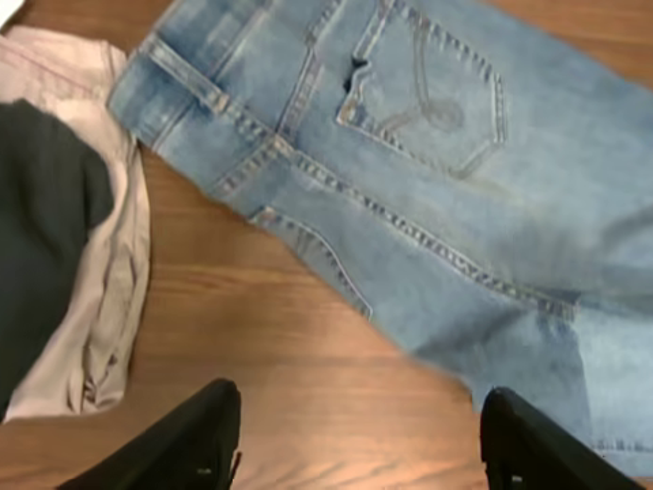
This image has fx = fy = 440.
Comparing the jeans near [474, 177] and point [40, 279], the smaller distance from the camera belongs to point [40, 279].
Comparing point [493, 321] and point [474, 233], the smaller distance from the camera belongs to point [493, 321].
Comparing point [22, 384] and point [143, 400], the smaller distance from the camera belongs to point [22, 384].
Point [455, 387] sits 37 cm from the camera.
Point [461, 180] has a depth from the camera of 37 cm.
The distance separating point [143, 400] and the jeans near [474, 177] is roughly 32 cm.
